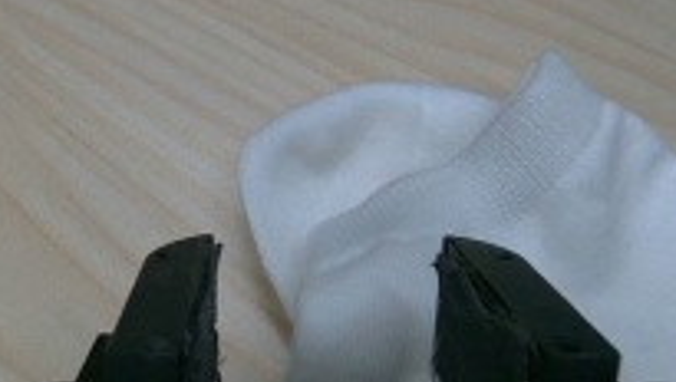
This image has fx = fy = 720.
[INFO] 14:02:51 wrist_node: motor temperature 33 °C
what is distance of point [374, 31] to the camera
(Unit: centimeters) Looks like 18.1 centimetres.
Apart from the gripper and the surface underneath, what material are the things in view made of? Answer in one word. Fabric
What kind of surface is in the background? It is a light surface with a wood-grain pattern.
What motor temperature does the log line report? The log line reports a motor temperature of 33 °C.
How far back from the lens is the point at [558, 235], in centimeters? Approximately 13.4 centimetres.
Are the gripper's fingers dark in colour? Yes, the gripper's fingers are black.
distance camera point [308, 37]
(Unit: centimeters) Its depth is about 17.9 centimetres.
